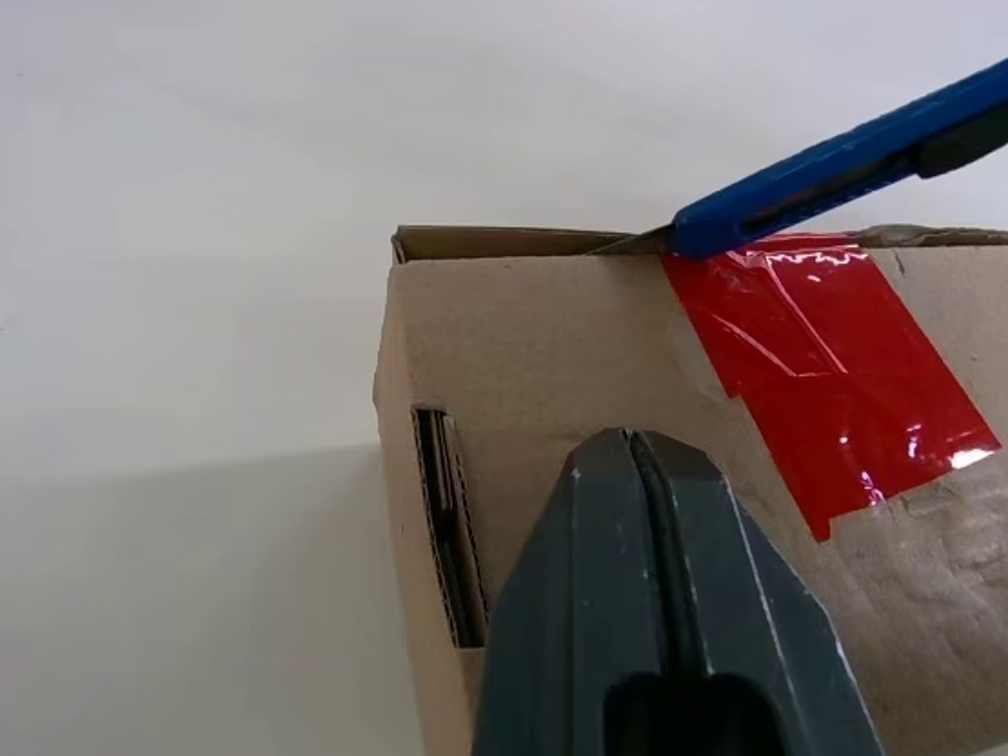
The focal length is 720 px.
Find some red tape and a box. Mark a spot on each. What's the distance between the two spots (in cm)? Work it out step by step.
Red tape: pixel (861, 413), depth ≈ 11.6 cm
Box: pixel (990, 598), depth ≈ 10.4 cm
Difference in the image plane ≈ 3.1 cm
Depth difference = 11.6 - 10.4 = 1.2 cm
Distance = √(difference in the image plane² + depth difference²) = √(3.1² + 1.2²) = 3.3 cm
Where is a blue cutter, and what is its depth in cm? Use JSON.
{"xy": [1007, 102], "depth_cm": 10.2}
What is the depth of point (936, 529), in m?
0.108
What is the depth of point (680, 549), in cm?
6.9
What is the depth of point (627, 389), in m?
0.109
